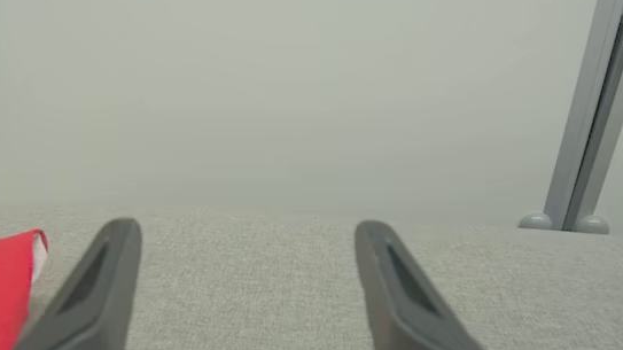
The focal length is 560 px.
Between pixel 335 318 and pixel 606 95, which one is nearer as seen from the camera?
pixel 335 318

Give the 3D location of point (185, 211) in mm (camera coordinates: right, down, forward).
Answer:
(-101, 31, 448)

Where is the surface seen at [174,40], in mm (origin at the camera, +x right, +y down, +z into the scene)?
(-166, -163, 684)

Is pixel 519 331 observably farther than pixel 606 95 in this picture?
No

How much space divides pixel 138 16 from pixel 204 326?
48.5 cm

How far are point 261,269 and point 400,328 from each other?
295 mm

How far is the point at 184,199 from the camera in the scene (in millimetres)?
771

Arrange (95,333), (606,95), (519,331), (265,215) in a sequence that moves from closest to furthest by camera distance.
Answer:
(95,333) < (519,331) < (265,215) < (606,95)

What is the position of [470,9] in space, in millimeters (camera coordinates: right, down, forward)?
(176, -182, 647)

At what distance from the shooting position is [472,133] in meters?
0.704

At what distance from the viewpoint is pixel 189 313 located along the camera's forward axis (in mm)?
318

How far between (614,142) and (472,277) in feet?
1.426

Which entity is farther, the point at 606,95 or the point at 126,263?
the point at 606,95

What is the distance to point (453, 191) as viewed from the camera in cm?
73.6

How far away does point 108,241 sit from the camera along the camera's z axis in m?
0.093

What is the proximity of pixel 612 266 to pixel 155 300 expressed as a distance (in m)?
0.302

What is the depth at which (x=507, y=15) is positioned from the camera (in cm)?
64.7

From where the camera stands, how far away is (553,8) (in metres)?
0.642

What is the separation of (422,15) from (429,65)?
58mm

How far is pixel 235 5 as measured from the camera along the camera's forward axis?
2.173 feet

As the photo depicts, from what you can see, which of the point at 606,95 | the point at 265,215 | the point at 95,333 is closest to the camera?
the point at 95,333

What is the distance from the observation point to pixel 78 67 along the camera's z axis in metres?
0.707

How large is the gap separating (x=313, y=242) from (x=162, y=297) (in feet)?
0.398
